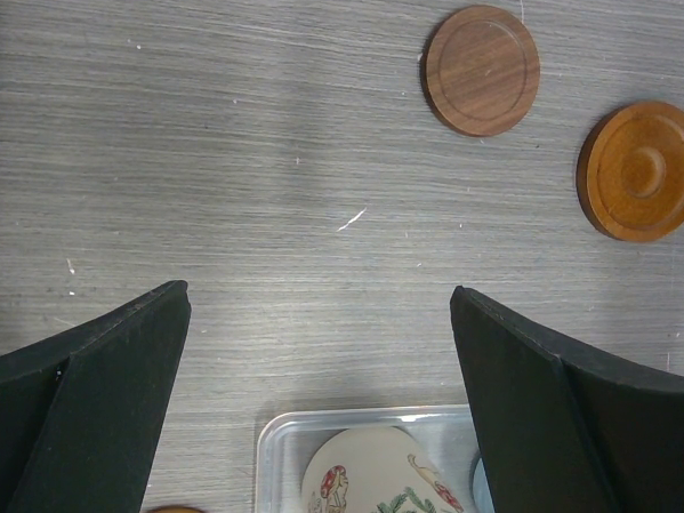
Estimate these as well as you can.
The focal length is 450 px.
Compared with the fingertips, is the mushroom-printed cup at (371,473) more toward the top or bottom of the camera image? Bottom.
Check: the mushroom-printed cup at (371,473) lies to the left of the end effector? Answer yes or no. No.
